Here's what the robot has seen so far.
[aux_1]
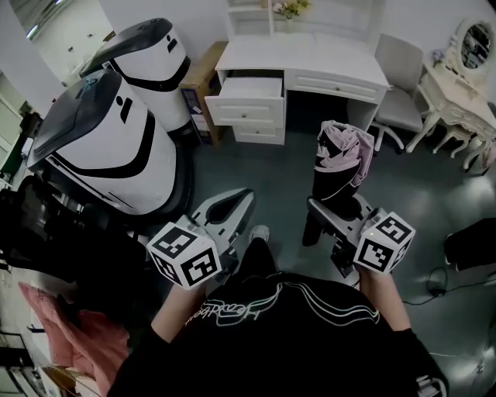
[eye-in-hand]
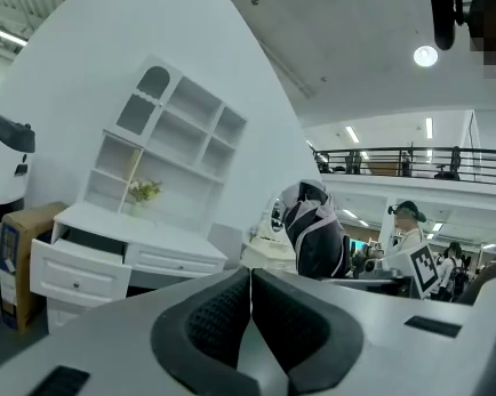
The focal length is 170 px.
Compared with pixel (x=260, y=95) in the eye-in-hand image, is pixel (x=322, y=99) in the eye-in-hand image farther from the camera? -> yep
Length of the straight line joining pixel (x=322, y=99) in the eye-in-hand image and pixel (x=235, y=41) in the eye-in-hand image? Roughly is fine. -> 5.0 meters
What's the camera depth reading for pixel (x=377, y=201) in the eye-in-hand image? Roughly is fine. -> 4.7 meters
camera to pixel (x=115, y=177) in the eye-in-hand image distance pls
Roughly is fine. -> 1.0 meters
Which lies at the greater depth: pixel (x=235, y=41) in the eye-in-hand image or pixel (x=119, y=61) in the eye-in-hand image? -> pixel (x=235, y=41) in the eye-in-hand image
